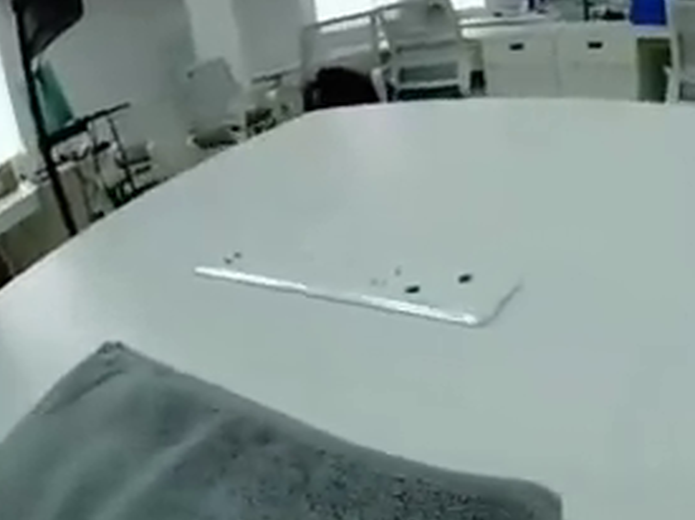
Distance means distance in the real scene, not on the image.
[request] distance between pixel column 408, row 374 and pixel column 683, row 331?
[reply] 14.6 cm
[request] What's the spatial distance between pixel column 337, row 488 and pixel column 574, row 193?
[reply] 33.1 cm
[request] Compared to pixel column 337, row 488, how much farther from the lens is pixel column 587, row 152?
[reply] 30.6 cm
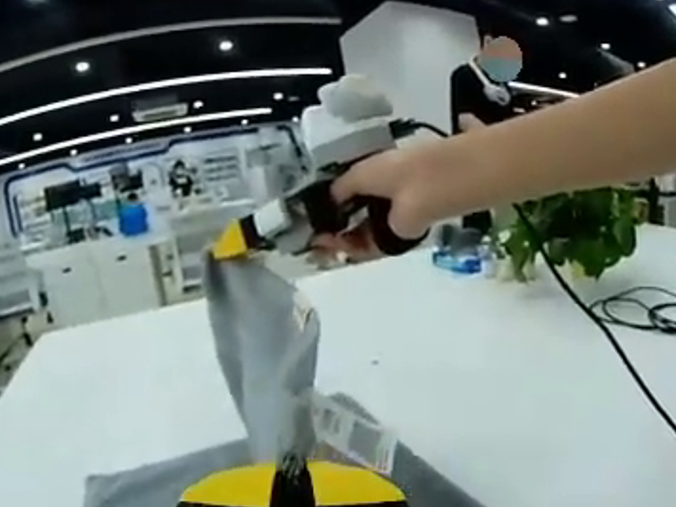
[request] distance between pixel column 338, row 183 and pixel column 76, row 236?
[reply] 598.2 cm
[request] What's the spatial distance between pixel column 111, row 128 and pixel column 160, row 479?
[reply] 602.2 cm
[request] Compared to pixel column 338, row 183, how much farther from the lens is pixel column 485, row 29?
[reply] 363.8 cm
